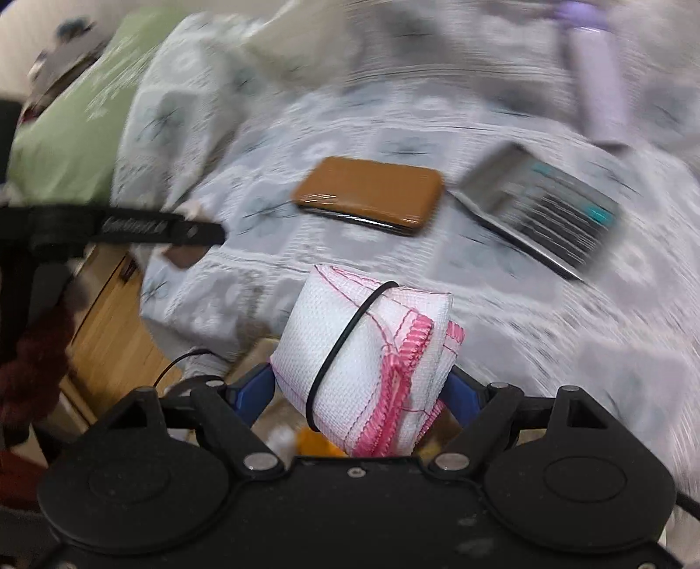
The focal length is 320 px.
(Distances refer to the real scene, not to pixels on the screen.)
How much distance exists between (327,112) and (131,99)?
12.69 inches

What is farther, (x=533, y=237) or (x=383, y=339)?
(x=533, y=237)

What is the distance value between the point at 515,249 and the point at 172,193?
1.513 ft

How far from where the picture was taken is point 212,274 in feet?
1.08

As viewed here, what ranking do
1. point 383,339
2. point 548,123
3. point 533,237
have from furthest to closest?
point 548,123, point 533,237, point 383,339

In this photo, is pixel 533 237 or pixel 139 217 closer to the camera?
pixel 139 217

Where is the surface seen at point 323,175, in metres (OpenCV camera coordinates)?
(-0.039, -0.124, 0.342)

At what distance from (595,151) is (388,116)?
28.5cm

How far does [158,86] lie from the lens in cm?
36.9

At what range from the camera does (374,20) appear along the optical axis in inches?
14.17

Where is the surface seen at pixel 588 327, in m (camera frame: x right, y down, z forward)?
(0.159, 0.026, 0.189)

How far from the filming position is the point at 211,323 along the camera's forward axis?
0.30 metres

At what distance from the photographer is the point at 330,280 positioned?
0.13 m

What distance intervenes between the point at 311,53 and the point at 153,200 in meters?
0.35

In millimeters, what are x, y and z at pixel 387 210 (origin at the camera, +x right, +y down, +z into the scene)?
(24, -71, 289)

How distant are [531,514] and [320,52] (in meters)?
0.60

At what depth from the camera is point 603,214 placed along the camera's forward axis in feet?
0.75

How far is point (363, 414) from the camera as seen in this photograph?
4.08 inches

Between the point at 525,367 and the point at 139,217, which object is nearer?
the point at 139,217

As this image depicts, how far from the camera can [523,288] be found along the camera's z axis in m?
0.22

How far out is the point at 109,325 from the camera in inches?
48.86

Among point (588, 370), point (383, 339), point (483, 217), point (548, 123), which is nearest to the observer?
point (383, 339)

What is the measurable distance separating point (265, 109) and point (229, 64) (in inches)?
4.49
